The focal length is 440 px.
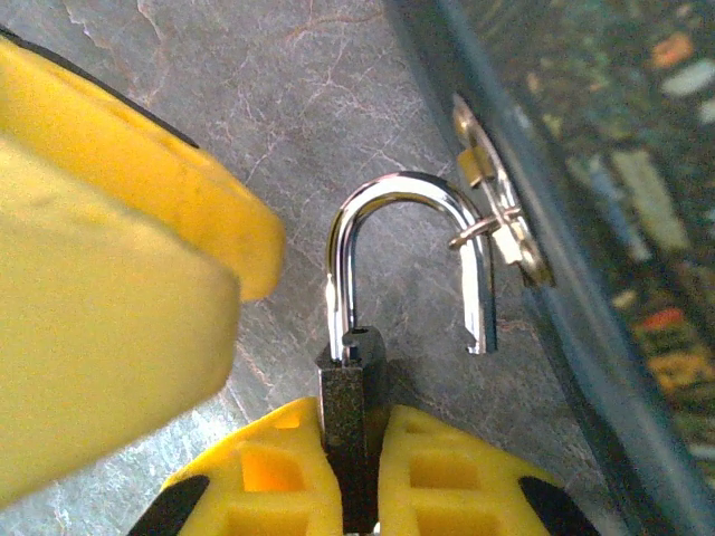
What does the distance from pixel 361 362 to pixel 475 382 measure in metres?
0.041

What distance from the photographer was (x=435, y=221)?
11.1 centimetres

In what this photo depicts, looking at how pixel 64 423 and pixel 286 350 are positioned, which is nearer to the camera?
pixel 64 423

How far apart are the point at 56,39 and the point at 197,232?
12.9 cm

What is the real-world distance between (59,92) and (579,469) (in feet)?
0.411

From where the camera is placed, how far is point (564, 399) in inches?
3.91

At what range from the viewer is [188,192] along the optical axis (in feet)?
0.255

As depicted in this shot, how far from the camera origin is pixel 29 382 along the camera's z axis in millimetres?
35

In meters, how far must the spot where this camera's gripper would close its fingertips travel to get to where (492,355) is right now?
0.035

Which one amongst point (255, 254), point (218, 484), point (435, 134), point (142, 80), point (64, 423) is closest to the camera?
point (64, 423)

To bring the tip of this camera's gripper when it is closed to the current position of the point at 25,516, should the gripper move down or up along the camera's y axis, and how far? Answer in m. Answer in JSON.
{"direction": "down", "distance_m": 0.041}

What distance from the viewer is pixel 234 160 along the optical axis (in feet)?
0.421

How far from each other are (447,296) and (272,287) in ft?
0.145

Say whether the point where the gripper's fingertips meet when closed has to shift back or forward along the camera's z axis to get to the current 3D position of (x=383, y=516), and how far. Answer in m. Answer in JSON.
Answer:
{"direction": "back", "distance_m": 0.038}

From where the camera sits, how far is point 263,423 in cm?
8.2

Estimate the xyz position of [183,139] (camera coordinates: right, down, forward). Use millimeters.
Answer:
(-42, -29, 101)

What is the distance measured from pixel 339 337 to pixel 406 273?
38mm

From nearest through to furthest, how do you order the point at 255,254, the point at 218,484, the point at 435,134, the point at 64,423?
the point at 64,423 → the point at 218,484 → the point at 255,254 → the point at 435,134

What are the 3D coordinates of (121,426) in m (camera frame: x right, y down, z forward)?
(-0.023, 0.016, 0.042)

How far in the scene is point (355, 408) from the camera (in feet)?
0.245

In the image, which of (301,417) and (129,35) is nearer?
(301,417)

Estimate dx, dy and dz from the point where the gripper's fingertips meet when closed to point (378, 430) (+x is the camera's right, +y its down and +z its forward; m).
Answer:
(0.003, -0.005, -0.014)

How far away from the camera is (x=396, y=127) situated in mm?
117

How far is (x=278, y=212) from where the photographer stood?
0.403ft

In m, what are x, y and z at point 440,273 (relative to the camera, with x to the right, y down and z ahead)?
(0.020, 0.002, 0.110)

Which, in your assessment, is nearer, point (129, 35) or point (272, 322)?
point (272, 322)
